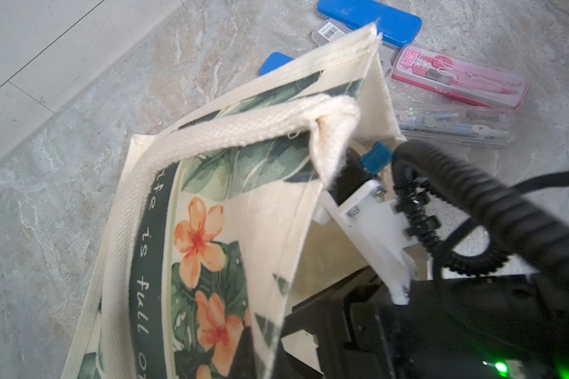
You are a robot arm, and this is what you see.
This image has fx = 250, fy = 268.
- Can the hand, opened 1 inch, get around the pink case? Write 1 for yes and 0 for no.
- 0
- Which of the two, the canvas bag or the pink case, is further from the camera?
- The pink case.
